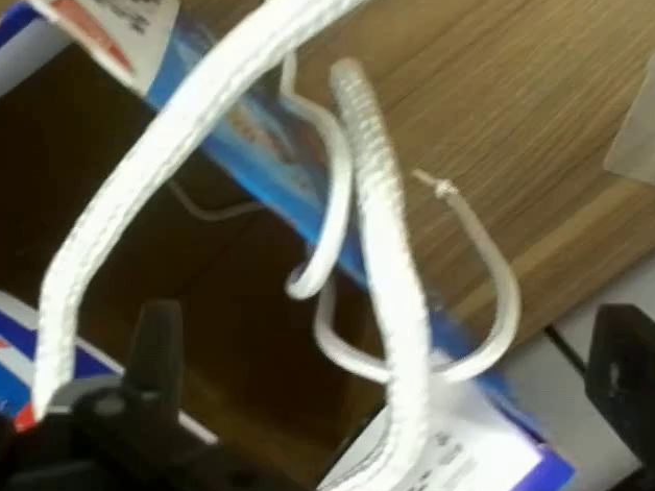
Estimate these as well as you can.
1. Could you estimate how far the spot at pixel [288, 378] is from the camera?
19.8 inches
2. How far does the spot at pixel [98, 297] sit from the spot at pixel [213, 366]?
3.4 inches
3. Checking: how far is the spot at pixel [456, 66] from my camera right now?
17.8 inches
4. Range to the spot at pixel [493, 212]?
19.3 inches
